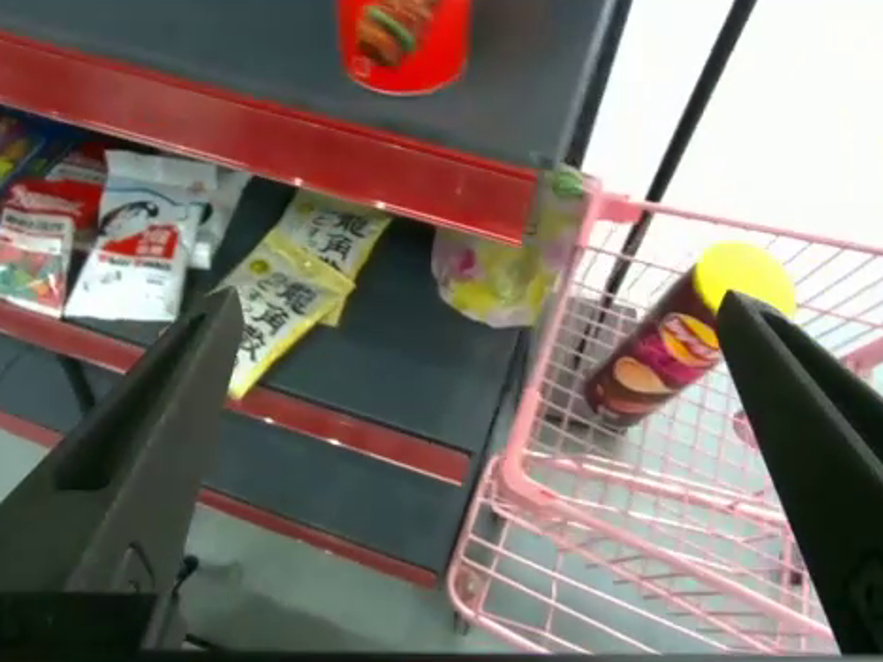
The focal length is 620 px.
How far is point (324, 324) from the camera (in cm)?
72.1
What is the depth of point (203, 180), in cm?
75.8
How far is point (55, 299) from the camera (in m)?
0.72
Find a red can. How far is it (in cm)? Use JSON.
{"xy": [403, 27], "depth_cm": 27.7}
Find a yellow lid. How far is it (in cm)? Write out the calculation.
Position in the image: (736, 267)
Opposite edges: (694, 274), (790, 281)
Span in the image = √((790 − 694)² + (281 − 274)²) = 96 px
Physical span ≈ 6.4 cm
Distance = focal length × physical span ÷ span in the image = 620 × 6.4 ÷ 96 = 41.3 cm
